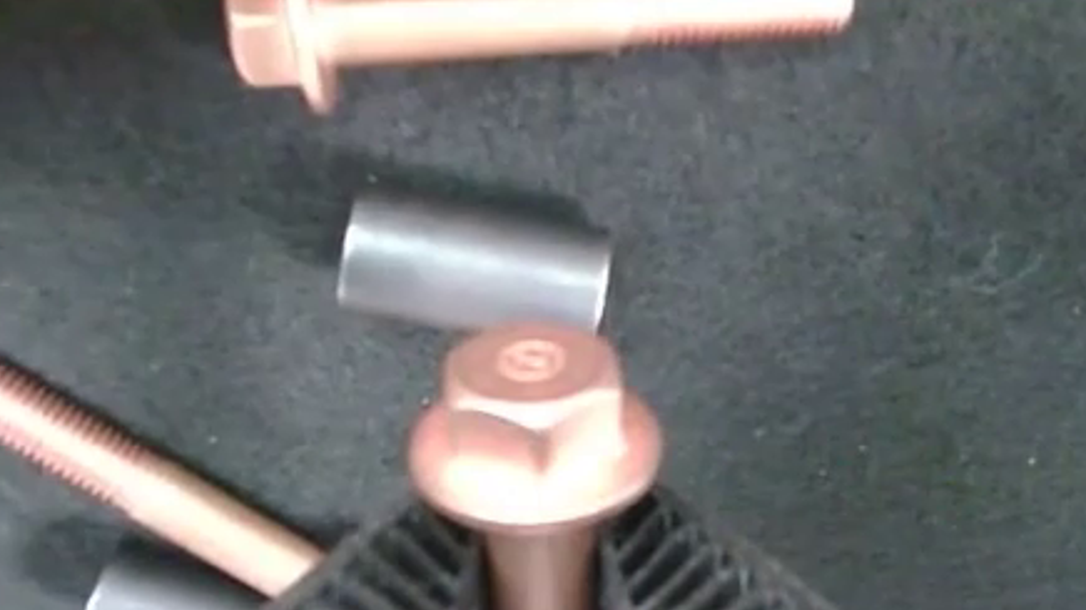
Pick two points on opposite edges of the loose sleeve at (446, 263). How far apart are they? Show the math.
Actual span: about 3.7 cm
Endpoints: (343, 249), (610, 285)
Span in pixels = sqrt((610 - 343)^2 + (285 - 249)^2) = 269 px
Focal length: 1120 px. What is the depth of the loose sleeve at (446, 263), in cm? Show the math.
Depth = focal length * actual span / span in pixels = 1120 * 3.7 / 269 = 15.4 cm
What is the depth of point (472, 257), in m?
0.16
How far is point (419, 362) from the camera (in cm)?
17.4
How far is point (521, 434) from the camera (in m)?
0.10
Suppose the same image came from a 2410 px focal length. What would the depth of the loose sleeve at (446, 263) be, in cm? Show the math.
Depth = focal length * actual span / span in pixels = 2410 * 3.7 / 269 = 33.1 cm
